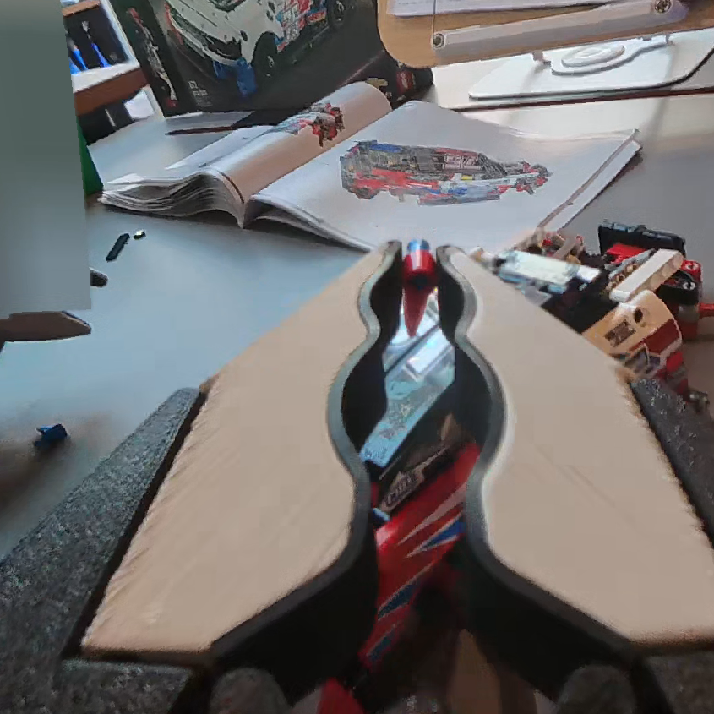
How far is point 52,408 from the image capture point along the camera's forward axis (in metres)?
0.416

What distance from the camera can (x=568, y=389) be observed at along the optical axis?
3.65 inches

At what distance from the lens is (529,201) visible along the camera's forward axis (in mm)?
440

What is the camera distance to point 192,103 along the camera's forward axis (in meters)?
0.982

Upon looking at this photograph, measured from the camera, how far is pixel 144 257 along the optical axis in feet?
1.888

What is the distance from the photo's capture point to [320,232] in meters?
0.485

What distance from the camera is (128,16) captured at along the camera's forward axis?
3.092ft

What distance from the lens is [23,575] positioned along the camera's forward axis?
0.243 feet
